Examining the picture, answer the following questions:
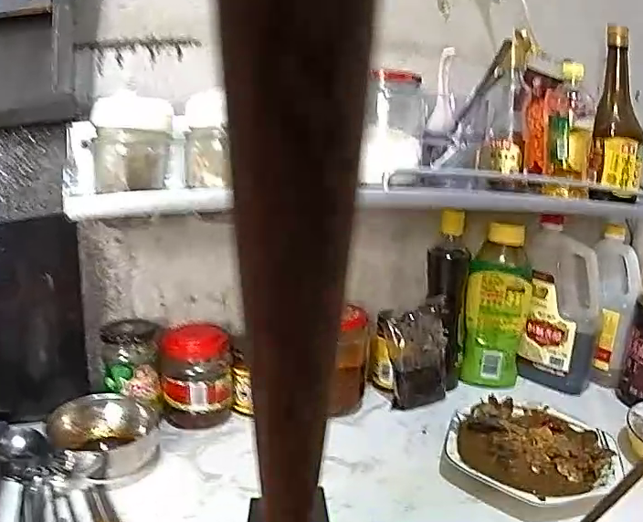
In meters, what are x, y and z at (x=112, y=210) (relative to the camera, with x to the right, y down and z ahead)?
(-0.191, -0.052, 0.499)

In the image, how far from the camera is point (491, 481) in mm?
516

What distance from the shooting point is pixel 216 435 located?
0.636m

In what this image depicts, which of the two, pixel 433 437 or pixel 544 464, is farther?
pixel 433 437

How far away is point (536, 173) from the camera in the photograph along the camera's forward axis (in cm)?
72.5

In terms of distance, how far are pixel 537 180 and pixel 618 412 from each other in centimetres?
36.4

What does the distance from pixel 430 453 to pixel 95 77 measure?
0.581 meters

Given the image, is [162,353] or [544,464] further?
[162,353]

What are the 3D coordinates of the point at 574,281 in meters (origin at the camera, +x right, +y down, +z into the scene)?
(0.379, 0.017, 0.791)

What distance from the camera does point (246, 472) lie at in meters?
0.566

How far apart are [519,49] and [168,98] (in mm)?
444

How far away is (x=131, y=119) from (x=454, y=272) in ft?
1.528

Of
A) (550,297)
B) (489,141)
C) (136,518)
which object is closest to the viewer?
(136,518)

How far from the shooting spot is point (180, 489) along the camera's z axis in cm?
52.5

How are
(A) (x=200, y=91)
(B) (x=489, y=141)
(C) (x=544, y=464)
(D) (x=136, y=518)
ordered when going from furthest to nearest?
(B) (x=489, y=141)
(A) (x=200, y=91)
(C) (x=544, y=464)
(D) (x=136, y=518)

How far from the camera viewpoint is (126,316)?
0.660 m

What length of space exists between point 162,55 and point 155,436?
0.431 metres

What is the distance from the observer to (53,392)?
0.634 metres

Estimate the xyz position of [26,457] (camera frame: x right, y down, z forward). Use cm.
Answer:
(-31.8, 20.1, 51.9)

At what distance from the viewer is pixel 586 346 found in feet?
2.579

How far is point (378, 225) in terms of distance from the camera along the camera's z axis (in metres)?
0.750

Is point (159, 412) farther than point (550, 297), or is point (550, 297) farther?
point (550, 297)

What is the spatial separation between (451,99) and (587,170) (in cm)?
24.8
